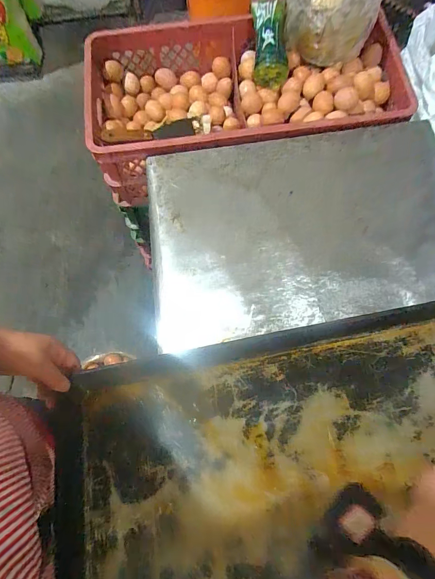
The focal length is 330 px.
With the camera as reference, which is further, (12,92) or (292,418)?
(12,92)

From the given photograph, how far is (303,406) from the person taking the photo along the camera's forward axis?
450mm

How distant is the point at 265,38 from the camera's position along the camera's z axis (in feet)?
2.404

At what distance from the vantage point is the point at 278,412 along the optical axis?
0.447 m

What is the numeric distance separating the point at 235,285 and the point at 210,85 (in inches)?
23.59

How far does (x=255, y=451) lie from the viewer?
0.424 meters

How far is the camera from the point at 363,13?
691 millimetres

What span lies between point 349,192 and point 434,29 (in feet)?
1.906

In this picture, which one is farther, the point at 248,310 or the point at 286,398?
the point at 248,310

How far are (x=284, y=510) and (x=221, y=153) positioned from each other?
59.0 cm

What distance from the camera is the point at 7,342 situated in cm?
38.7

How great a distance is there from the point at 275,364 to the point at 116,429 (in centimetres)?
24.2

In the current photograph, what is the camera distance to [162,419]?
44.1 centimetres

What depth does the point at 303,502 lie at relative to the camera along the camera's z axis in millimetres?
391

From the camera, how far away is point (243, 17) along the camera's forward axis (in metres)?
0.812

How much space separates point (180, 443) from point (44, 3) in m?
1.960

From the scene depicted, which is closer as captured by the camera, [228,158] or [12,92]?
[228,158]

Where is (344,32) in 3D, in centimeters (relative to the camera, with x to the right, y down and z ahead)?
(24.9, -50.7, 70.9)

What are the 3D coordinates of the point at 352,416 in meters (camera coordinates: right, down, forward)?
(0.182, 0.176, 0.440)

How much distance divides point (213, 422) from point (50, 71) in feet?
6.483

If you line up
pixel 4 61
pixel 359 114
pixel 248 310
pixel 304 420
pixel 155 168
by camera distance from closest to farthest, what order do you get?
pixel 304 420 < pixel 248 310 < pixel 155 168 < pixel 359 114 < pixel 4 61

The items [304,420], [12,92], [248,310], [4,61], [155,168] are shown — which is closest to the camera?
[304,420]

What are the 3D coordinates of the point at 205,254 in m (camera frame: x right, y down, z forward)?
(-0.021, -0.054, 0.552)
